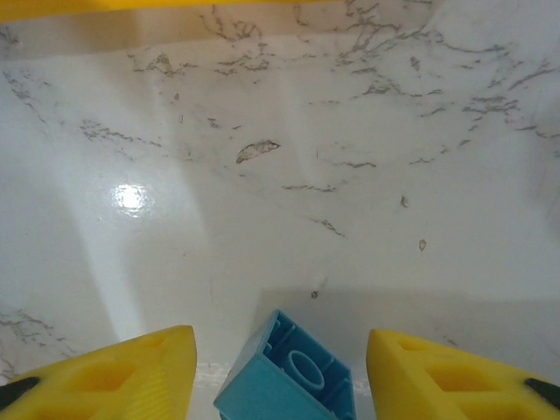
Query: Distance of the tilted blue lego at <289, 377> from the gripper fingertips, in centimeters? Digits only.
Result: 1.1
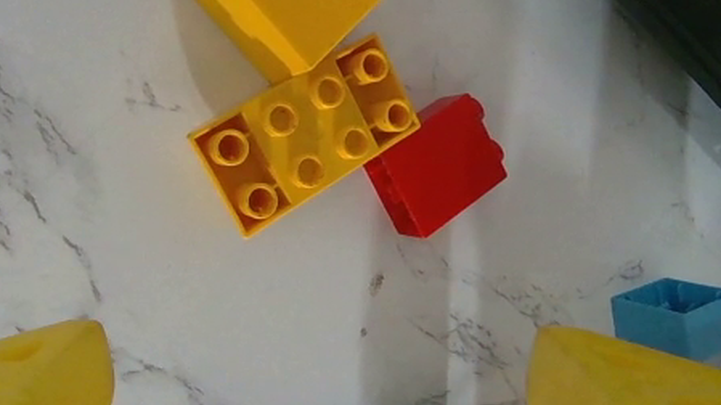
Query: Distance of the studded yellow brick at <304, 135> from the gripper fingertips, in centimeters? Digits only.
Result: 8.7
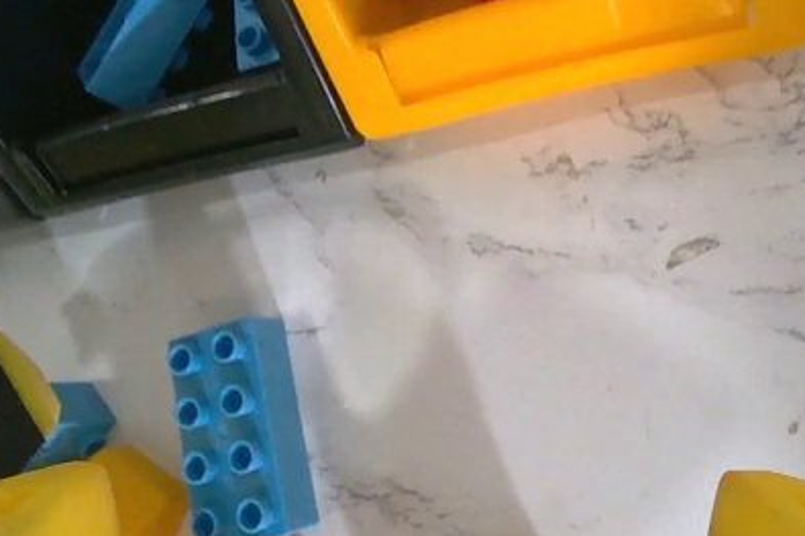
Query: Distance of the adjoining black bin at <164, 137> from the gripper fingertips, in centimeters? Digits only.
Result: 17.6
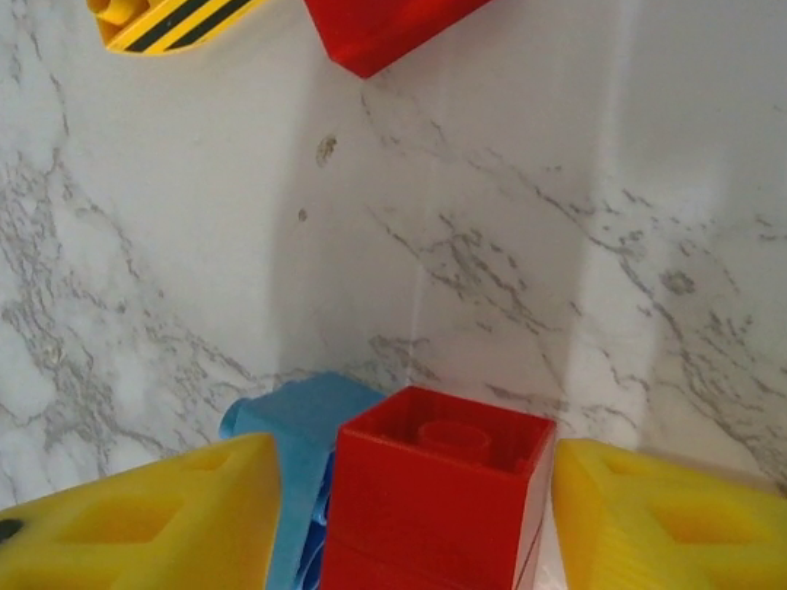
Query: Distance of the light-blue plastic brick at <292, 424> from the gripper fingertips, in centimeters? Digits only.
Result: 2.3
